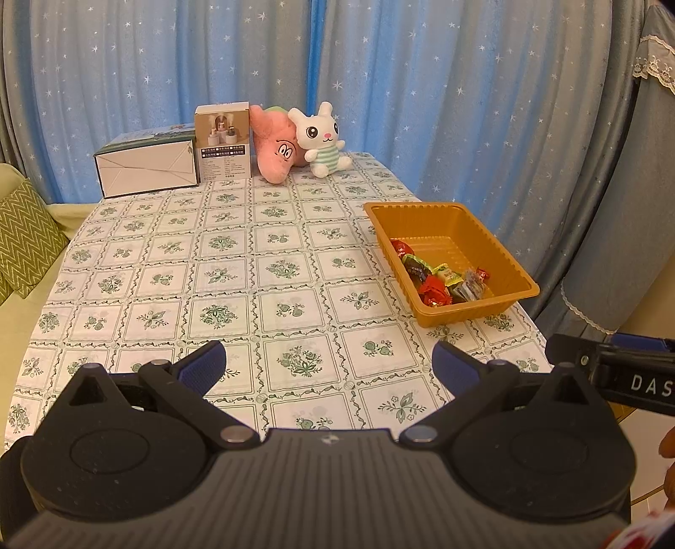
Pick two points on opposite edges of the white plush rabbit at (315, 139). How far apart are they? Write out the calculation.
Physical size ≈ 10.3 cm
Edge pixels: (299, 146), (338, 131)
Apparent size = √((338 − 299)² + (146 − 131)²) = 42 px
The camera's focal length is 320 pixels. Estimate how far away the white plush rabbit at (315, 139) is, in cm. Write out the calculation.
Distance from the camera = focal length × physical size / apparent size = 320 × 10.3 / 42 = 78.5 cm
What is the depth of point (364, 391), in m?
0.343
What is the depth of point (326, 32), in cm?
72.3
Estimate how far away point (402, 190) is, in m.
0.747
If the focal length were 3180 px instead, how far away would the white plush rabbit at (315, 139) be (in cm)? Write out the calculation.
Distance from the camera = focal length × physical size / apparent size = 3180 × 10.3 / 42 = 779.9 cm
